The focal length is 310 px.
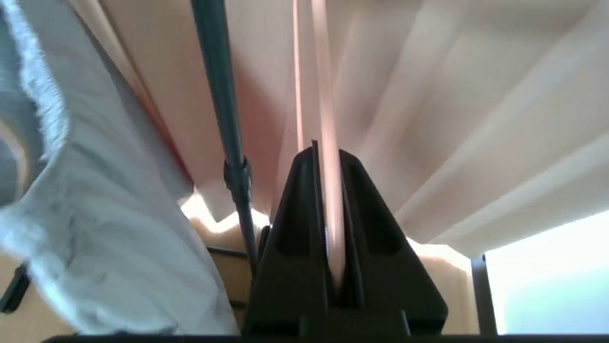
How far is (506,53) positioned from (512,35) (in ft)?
0.106

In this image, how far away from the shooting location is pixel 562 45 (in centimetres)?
43.6

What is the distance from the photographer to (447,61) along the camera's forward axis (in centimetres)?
46.8

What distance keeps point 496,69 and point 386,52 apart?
182mm

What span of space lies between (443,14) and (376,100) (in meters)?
0.183

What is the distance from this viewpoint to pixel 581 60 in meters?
0.452

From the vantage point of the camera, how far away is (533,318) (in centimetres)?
89.9

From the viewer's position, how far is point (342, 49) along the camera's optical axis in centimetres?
44.8

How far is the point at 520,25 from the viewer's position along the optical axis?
410 mm

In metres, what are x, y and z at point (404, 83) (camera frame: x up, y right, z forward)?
(0.147, 0.174, 0.513)

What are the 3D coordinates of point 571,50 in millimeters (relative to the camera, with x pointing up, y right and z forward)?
(177, 395, 443)

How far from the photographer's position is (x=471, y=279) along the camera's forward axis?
1190mm

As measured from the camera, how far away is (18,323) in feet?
3.027

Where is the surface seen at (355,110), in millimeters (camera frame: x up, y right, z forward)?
(114, 103, 583)

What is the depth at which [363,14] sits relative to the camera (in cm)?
39.7
